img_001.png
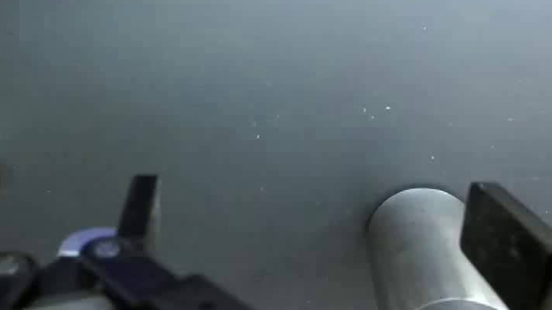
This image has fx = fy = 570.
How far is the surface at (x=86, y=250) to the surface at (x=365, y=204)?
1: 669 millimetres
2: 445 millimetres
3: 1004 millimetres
2
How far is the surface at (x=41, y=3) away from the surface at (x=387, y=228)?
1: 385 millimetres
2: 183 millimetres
1
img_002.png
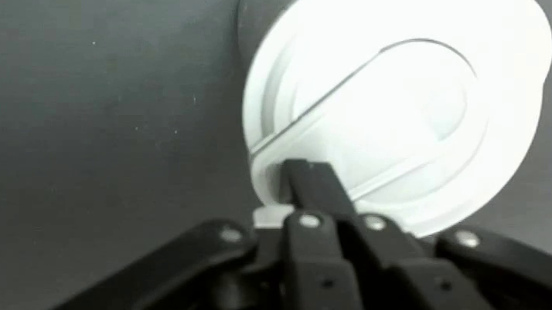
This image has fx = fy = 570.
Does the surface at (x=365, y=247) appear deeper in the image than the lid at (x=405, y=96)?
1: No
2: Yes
1
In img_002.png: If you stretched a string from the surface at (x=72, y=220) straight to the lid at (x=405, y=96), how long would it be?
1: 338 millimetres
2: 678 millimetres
1
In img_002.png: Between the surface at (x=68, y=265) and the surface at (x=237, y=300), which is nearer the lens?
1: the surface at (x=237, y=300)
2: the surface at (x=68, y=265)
1
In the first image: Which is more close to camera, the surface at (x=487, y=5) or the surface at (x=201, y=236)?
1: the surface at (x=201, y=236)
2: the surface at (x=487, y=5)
2
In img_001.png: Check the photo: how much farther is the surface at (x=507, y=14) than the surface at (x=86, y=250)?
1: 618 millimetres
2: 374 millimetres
2
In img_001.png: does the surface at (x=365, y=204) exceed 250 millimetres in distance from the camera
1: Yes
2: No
1
